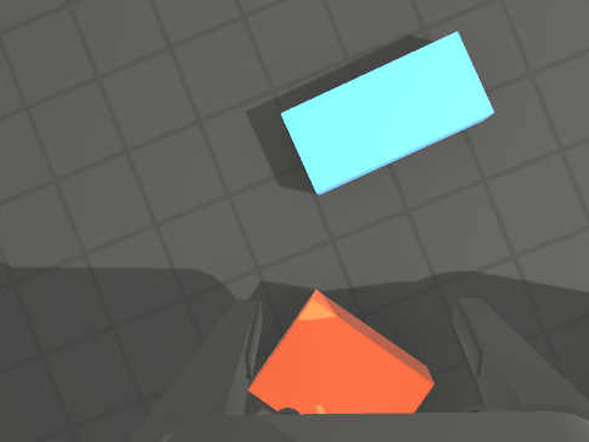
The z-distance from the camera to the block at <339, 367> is 16.3cm.
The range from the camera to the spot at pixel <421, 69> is 16.4cm.
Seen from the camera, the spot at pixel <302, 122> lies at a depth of 16.9cm.
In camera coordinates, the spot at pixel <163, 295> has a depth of 18.9cm.
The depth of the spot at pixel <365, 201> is 18.1cm.
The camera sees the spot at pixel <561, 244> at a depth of 17.4cm.
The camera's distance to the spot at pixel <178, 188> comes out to 18.8cm.
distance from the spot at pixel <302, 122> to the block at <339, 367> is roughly 7.7cm
